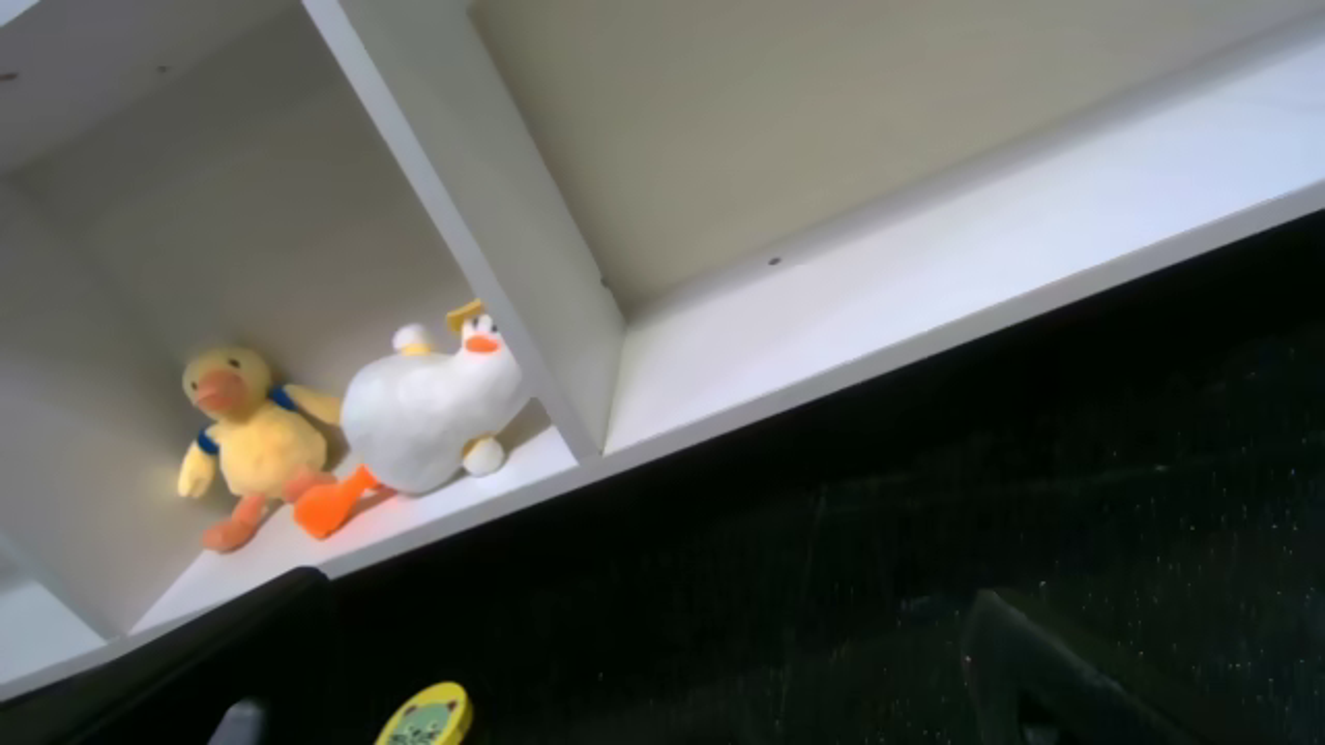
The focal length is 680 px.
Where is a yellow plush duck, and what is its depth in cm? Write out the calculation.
Location: (263, 443)
Opposite edges: (255, 530), (262, 358)
Size in pixels = sqrt((262 - 255)^2 + (530 - 358)^2) = 172 px
Actual size: about 11.5 cm
Distance from the camera = focal length * actual size / size in pixels = 680 * 11.5 / 172 = 45.5 cm
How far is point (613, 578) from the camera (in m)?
0.386
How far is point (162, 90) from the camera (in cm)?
40.2
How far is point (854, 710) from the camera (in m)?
0.259
